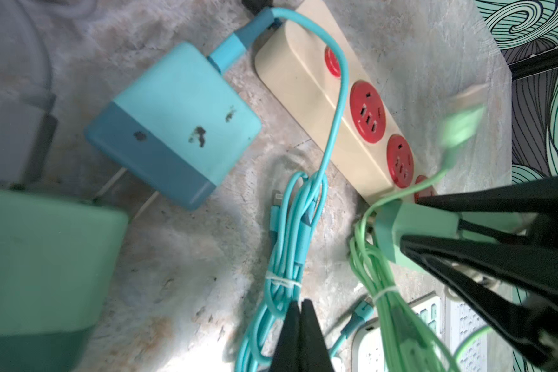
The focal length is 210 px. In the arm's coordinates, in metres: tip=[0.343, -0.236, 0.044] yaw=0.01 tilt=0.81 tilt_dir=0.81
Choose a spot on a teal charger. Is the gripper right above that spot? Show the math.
Teal charger: at (176, 129)
Going straight down, the gripper lands at: (275, 290)
Gap right in the picture ≈ -0.049 m
Gap up in the picture ≈ 0.068 m
Picture right, in the arm's axes = (cos(yaw), sin(yaw)) = (cos(0.01), sin(0.01)) = (1.000, 0.010)
Picture up, in the arm's axes = (-sin(yaw), cos(yaw)) = (-0.010, 1.000)
Move = gap right · picture right + gap up · picture up = -0.049 · (1.000, 0.010) + 0.068 · (-0.010, 1.000) = (-0.050, 0.068) m
Goal = tip + move = (0.343, -0.236) + (-0.050, 0.068) = (0.293, -0.168) m
Length of the move = √((-0.050)² + 0.068²) = 0.084 m
Lined up (within 0.02 m)? 0.084 ≥ 0.02, so no
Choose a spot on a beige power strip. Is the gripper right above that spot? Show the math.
Beige power strip: at (297, 68)
Going straight down, the gripper lands at: (275, 290)
Gap right in the picture ≈ 0.003 m
Gap up in the picture ≈ 0.109 m
Picture right, in the arm's axes = (cos(yaw), sin(yaw)) = (cos(0.01), sin(0.01)) = (1.000, 0.010)
Picture up, in the arm's axes = (-sin(yaw), cos(yaw)) = (-0.010, 1.000)
Move = gap right · picture right + gap up · picture up = 0.003 · (1.000, 0.010) + 0.109 · (-0.010, 1.000) = (0.002, 0.109) m
Goal = tip + move = (0.343, -0.236) + (0.002, 0.109) = (0.345, -0.127) m
Length of the move = √(0.002² + 0.109²) = 0.109 m
Lined up (within 0.02 m)? 0.109 ≥ 0.02, so no
